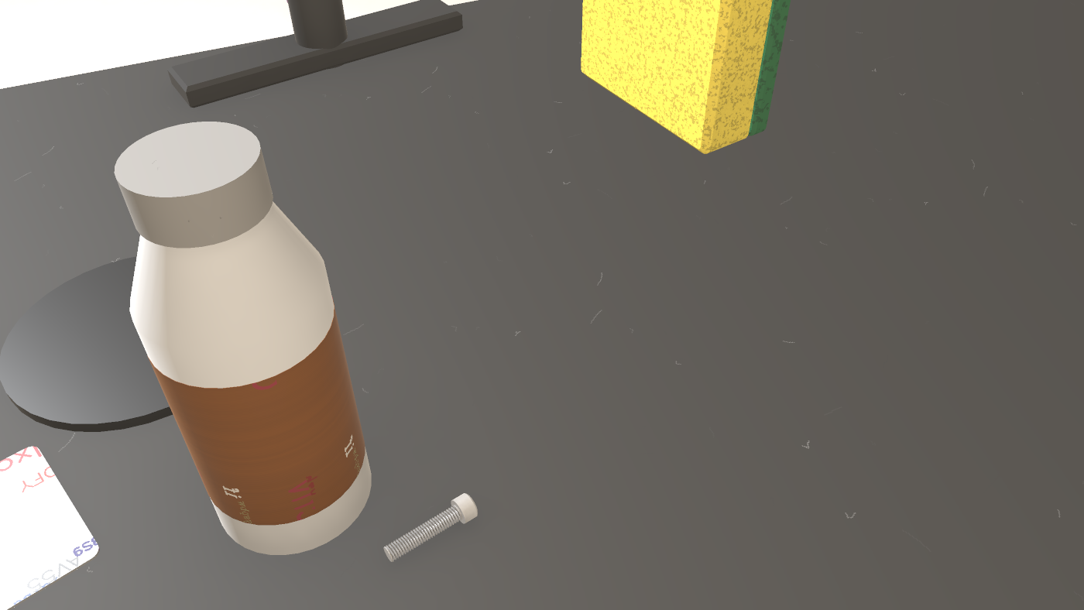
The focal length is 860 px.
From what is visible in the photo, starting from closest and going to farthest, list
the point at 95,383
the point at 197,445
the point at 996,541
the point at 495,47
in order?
the point at 197,445 → the point at 996,541 → the point at 95,383 → the point at 495,47

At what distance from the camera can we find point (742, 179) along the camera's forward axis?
1.277 ft

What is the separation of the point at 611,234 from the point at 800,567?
0.529 ft

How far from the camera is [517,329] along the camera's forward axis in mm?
317

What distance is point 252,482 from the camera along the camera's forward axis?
224 mm

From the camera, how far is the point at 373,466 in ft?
0.888

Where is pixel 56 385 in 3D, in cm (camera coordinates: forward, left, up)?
(29.1, 16.4, -2.7)

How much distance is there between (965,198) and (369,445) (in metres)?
0.276

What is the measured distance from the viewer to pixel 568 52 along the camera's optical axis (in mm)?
484

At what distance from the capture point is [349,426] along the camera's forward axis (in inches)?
9.36

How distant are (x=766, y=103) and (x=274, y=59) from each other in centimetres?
30.0

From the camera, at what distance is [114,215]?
1.215ft

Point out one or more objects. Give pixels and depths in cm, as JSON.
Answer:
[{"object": "bolt", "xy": [436, 525], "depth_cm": 24.8}]

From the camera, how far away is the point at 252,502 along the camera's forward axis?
0.230 metres

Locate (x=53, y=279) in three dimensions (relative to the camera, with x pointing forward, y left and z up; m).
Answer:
(0.339, 0.191, 0.010)

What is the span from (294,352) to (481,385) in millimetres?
101

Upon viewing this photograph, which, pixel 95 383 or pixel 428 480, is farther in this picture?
pixel 95 383

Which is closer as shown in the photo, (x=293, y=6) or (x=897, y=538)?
(x=897, y=538)
